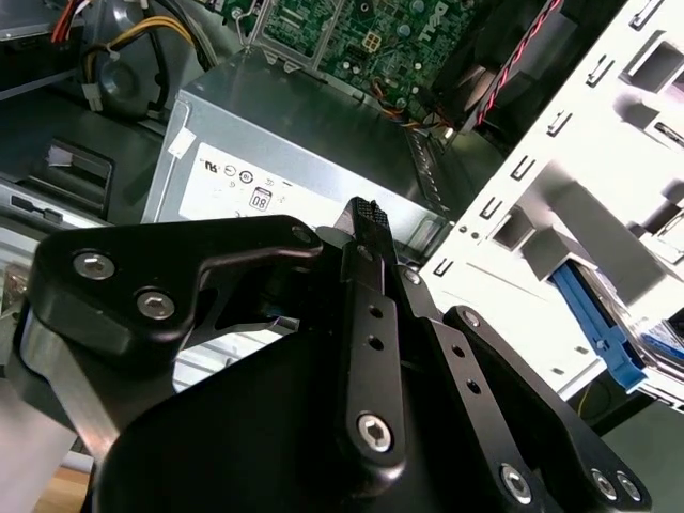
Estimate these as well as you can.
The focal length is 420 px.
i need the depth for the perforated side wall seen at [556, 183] Approximately 36 cm
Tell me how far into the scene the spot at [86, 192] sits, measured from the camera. Approximately 21 cm
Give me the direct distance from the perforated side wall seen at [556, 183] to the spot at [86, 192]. Approximately 35 cm
